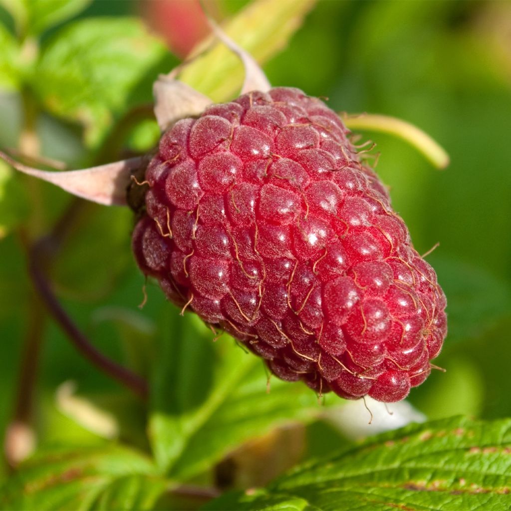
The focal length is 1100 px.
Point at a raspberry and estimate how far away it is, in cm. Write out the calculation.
Pixel: (291, 246)
Endpoints: (173, 126), (421, 381)
Size in the image = sqrt((421 - 173)**2 + (381 - 126)**2) = 356 px
True size ~ 2.8 cm
Distance = focal length * true size / size in the image = 1100 * 2.8 / 356 = 8.7 cm
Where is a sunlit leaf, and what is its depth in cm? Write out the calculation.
Pixel: (215, 399)
Endpoints: (152, 404), (338, 398)
Size in the image = sqrt((338 - 152)**2 + (404 - 398)**2) = 186 px
True size ~ 1.9 cm
Distance = focal length * true size / size in the image = 1100 * 1.9 / 186 = 11.2 cm
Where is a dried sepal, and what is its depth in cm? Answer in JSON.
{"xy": [247, 62], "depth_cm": 9.8}
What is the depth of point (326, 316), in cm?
8.5
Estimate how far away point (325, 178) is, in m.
0.087
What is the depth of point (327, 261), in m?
0.085
